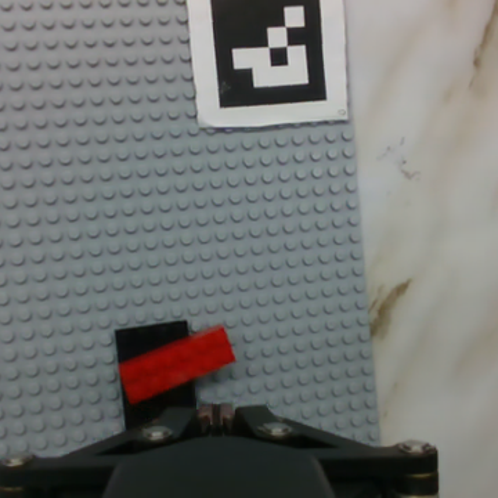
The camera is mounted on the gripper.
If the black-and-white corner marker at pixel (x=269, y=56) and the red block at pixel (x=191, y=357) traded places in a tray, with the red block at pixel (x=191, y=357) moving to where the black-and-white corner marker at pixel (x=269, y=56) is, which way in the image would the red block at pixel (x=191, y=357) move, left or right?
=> right
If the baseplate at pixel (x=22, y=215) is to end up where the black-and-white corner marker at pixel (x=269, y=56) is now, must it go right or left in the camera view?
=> right
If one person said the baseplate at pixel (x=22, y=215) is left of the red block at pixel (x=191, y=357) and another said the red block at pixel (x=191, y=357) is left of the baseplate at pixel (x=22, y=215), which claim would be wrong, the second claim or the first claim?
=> the second claim
